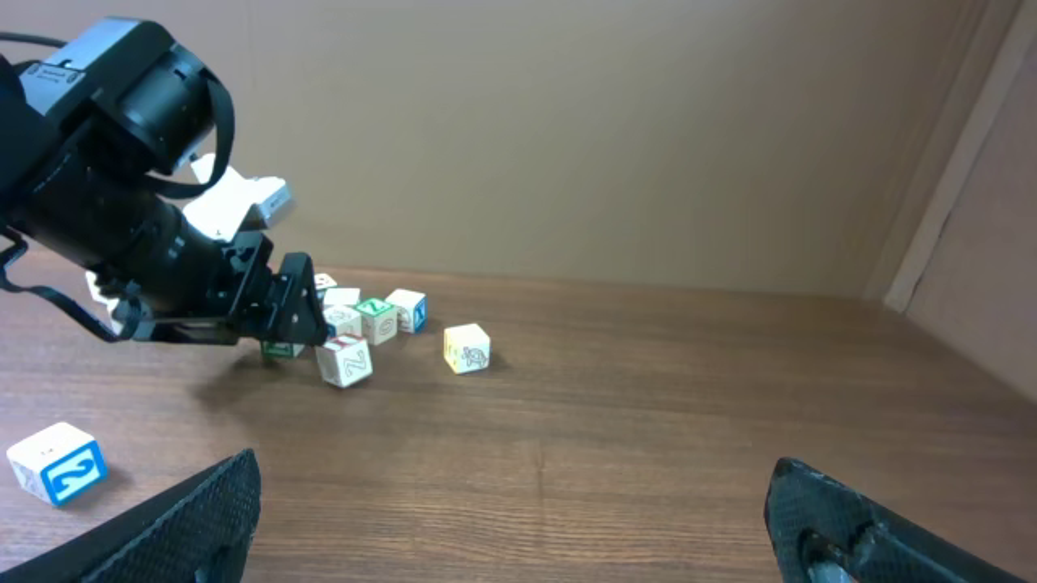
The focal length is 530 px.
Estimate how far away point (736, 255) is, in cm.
65.3
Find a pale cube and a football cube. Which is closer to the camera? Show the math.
Pale cube: at (55, 459), depth ~ 28.9 cm
Football cube: at (409, 300), depth ~ 49.2 cm
Depths: 28.9 < 49.2
Answer: pale cube
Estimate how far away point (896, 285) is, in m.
0.666
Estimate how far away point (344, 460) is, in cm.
34.2
